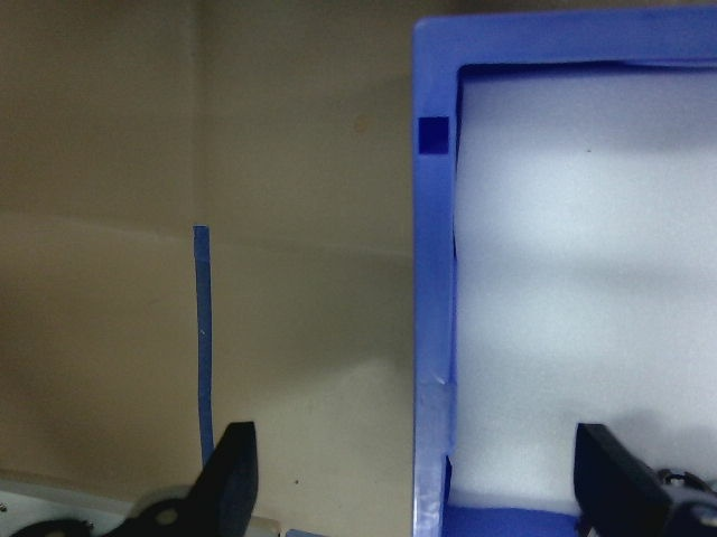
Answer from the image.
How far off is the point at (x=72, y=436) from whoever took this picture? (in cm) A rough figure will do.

Depth: 39 cm.

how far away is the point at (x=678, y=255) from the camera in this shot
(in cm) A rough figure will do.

Looks like 27 cm.

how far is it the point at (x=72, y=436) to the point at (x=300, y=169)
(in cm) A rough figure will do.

Somewhere around 28 cm.

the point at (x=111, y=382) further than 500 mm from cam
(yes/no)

No.

